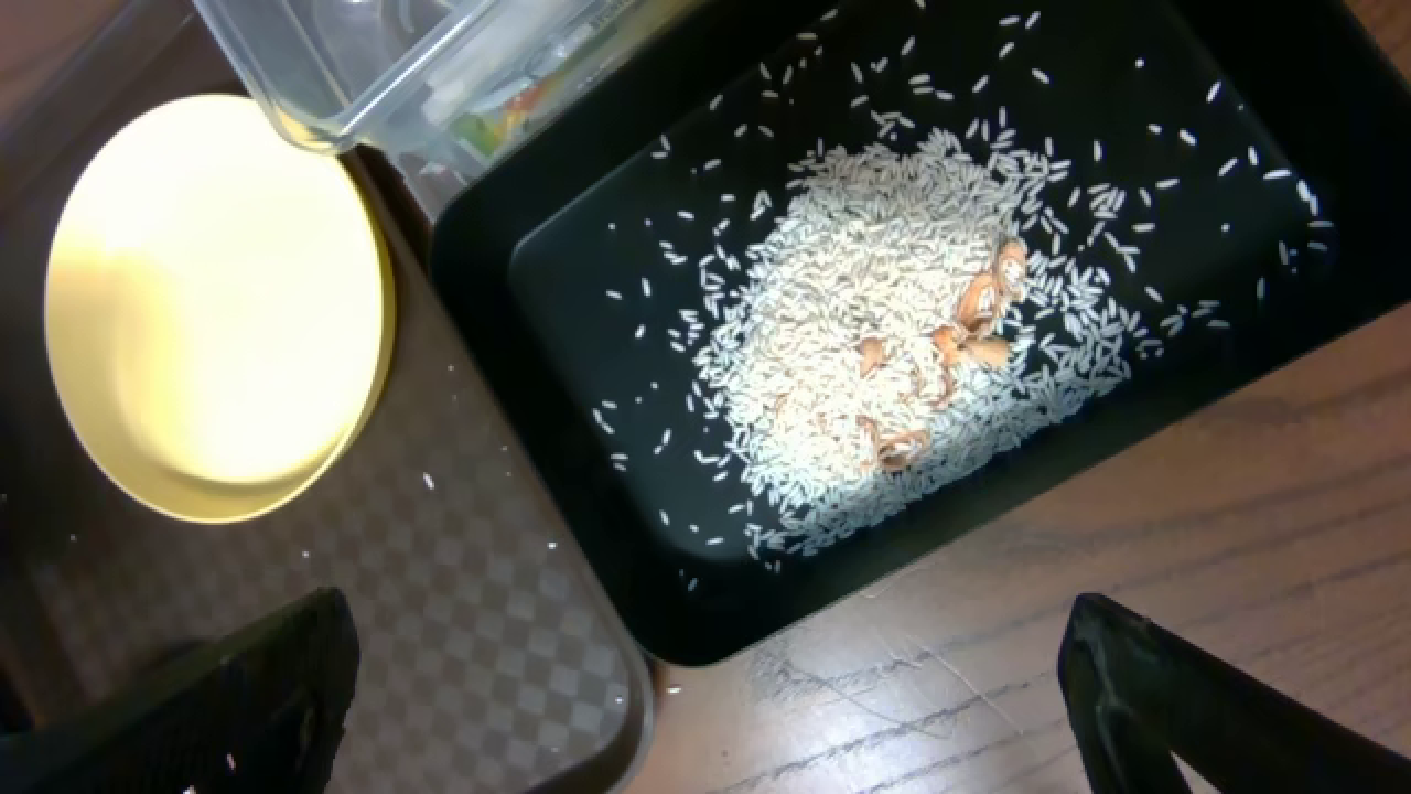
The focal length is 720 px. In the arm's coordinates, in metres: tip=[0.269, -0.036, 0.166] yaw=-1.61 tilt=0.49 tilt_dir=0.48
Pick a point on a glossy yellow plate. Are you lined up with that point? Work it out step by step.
Glossy yellow plate: pixel (217, 287)
Going straight down, the gripper lands at: (820, 487)
Error right in the image: about -0.275 m
Error up in the image: about 0.080 m
Image right, in the arm's axes = (cos(yaw), sin(yaw)) = (cos(-1.61), sin(-1.61)) = (-0.039, -0.999)
Image up, in the arm's axes = (-sin(yaw), cos(yaw)) = (0.999, -0.039)
Move = error right * image right + error up * image up = -0.275 * (-0.039, -0.999) + 0.080 * (0.999, -0.039) = (0.091, 0.272) m
New position = tip + move = (0.269, -0.036) + (0.091, 0.272) = (0.360, 0.236) m
Distance to move = sqrt(0.091^2 + 0.272^2) = 0.287 m
Lined up (within 0.02 m)? 0.287 >= 0.02, so no
